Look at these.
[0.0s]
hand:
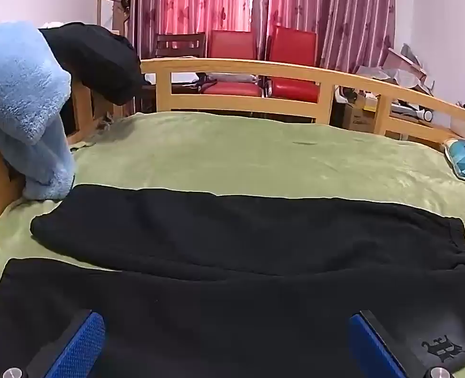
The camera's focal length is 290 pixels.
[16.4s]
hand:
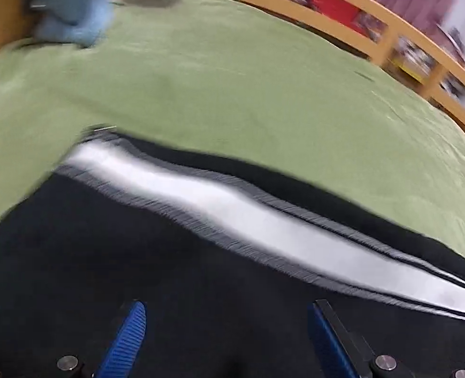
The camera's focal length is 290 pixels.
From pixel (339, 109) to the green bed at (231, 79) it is 22.2 centimetres.
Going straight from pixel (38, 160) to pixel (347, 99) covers 58.9 centimetres.
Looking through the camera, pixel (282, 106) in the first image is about 113.7 centimetres away.
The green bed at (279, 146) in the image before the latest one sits 92.9 centimetres from the camera.
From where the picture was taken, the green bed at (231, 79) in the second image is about 45.7 centimetres away.
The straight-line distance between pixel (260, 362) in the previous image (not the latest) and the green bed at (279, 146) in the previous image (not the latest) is 72.9 centimetres.
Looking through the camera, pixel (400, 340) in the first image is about 31.3 centimetres away.
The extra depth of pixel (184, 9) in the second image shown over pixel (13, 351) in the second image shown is 62.1 centimetres.
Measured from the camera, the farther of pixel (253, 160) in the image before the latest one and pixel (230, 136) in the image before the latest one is pixel (230, 136) in the image before the latest one.
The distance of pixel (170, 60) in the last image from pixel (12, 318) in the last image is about 43.7 centimetres.
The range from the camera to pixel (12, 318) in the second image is 11.0 centimetres.
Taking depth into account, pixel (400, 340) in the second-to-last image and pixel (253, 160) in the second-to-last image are 61.5 centimetres apart.
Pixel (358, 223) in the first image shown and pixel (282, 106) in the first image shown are 70.7 centimetres apart.
